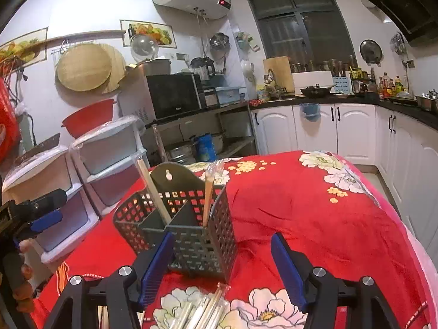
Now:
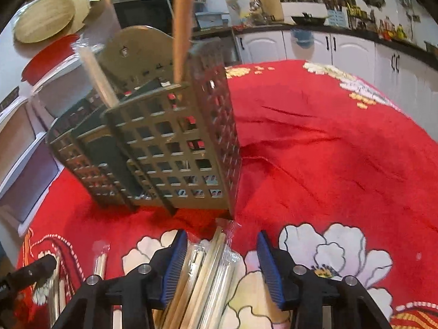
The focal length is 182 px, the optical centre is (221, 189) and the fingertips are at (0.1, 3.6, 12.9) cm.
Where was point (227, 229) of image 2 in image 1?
[223, 288]
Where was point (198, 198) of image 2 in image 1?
[209, 271]
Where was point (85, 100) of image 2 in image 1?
[138, 195]
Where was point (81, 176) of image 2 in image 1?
[134, 244]
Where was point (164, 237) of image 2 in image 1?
[188, 289]
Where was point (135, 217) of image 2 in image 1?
[169, 276]
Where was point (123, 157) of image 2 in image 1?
[170, 245]
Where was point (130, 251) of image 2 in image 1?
[166, 295]
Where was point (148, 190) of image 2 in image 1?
[181, 263]
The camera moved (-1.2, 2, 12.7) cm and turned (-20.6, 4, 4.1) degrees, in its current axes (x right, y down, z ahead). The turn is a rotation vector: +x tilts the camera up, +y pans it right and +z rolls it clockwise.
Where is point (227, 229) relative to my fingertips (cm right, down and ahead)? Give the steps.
Match in image 1: (223, 288)
Lens distortion: too large to triangulate
Depth by eye ≈ 13.6 cm
Right of the camera = (x − centre x) × depth / focal length = (227 − 221) × 13.6 / 182 = 0.4 cm
Down from the camera = (y − centre y) × depth / focal length = (229 − 189) × 13.6 / 182 = 3.0 cm
Offset = (right, down, depth) − fingertips = (0.4, 3.0, 13.6) − (0.1, 3.6, 12.9) = (0.3, -0.6, 0.7) cm
If I closed now, would that point be between the fingertips? maybe
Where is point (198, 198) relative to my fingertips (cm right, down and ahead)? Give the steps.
Match in image 1: (209, 271)
Lens distortion: small
Corrected for the turn = (209, 271) rotated by (20.6, -4, -4.1) degrees = (201, 202)
Disparity in y = 202 − 198 = 4 px, too small to triangulate
Depth by eye ≈ 14.0 cm
Right of the camera = (x − centre x) × depth / focal length = (198 − 221) × 14.0 / 182 = -1.8 cm
Down from the camera = (y − centre y) × depth / focal length = (198 − 189) × 14.0 / 182 = 0.7 cm
Offset = (right, down, depth) − fingertips = (-1.8, 0.7, 14.0) − (0.1, 3.6, 12.9) = (-1.9, -2.9, 1.1) cm
If I closed now, would that point be between the fingertips? no
